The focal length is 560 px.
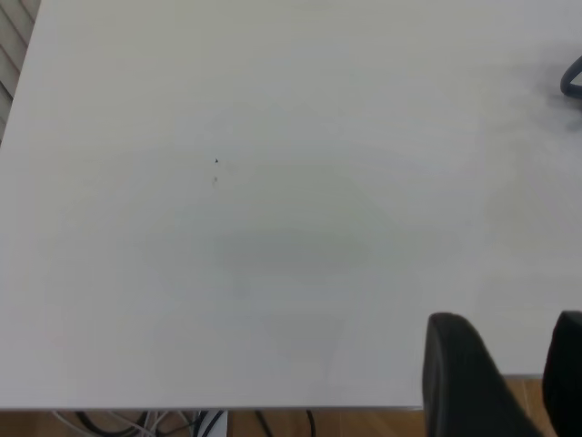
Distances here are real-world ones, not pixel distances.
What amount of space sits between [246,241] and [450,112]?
249mm

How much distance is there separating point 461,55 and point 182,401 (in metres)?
0.450

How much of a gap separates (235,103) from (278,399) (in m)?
0.301

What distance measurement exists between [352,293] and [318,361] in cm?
6.6

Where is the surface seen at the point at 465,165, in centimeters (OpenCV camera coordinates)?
(16.3, -5.8, 54.2)

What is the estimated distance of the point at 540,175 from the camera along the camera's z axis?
0.537 meters

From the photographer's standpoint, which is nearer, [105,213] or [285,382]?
[285,382]

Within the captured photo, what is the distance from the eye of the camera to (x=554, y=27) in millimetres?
624

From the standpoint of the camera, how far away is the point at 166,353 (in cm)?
46.1

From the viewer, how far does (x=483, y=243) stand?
0.504 m

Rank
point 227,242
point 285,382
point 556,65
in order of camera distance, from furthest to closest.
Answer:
point 556,65
point 227,242
point 285,382

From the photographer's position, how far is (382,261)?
49.7 cm

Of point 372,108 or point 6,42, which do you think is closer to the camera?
point 372,108

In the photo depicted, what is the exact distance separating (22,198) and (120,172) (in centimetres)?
9.2

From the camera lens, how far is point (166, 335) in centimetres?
46.8

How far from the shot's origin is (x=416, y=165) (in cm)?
54.3

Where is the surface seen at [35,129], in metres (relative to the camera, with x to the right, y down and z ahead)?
(-0.263, -0.096, 0.564)

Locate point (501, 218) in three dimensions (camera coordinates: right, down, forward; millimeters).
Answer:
(188, -7, 516)

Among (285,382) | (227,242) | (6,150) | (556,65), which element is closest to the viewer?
(285,382)

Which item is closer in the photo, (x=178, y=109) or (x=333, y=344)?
(x=333, y=344)

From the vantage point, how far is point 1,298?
1.588 ft

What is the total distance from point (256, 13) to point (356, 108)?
17.2 cm

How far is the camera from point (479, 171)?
53.9 centimetres
